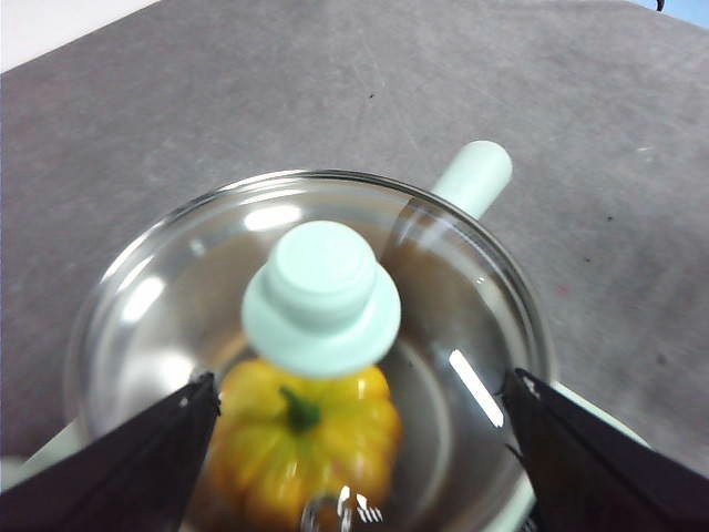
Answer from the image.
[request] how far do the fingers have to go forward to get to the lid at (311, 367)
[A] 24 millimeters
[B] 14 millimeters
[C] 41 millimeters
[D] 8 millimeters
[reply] [A]
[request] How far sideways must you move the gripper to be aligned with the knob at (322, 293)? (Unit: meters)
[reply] 0.012 meters to the left
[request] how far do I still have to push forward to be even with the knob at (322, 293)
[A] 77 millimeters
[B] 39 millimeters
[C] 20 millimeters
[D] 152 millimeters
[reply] [C]
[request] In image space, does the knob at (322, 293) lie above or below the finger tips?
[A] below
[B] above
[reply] [B]
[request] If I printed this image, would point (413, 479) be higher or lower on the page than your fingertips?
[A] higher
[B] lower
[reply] [B]
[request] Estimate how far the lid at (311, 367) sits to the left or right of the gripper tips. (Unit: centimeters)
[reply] 1.6 centimeters to the left
